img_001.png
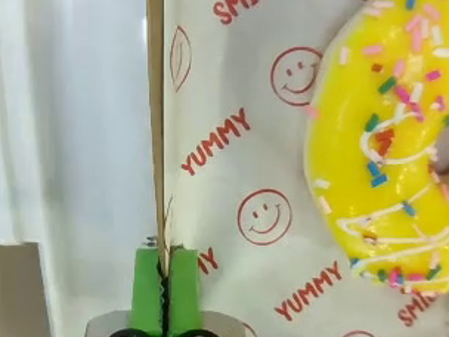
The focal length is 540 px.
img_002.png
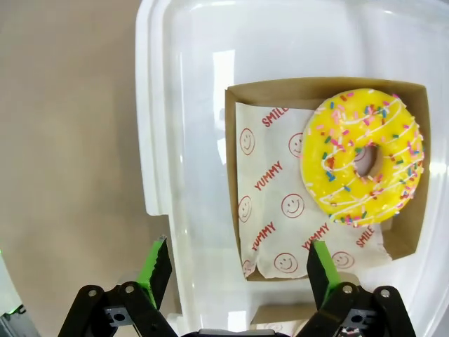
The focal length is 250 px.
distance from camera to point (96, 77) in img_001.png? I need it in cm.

15.5 centimeters

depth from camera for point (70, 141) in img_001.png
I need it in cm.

16.2 centimeters

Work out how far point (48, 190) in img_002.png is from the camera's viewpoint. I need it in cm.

21.1 centimeters

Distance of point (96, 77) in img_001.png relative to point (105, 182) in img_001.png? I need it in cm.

3.4 centimeters

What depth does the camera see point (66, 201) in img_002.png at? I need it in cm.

21.1 centimeters

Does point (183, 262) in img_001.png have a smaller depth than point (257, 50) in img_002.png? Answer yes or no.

Yes

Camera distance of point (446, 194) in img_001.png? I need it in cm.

13.9 centimeters

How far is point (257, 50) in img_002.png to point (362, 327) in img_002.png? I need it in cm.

17.2 centimeters

